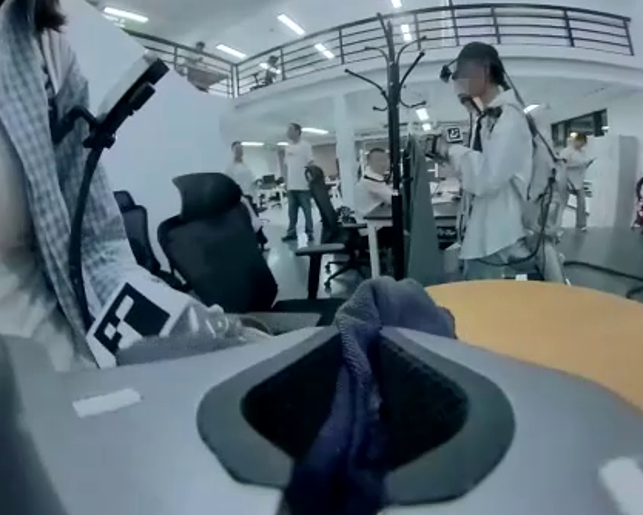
Where in the image can you see a black office chair?
Answer: (215, 236)
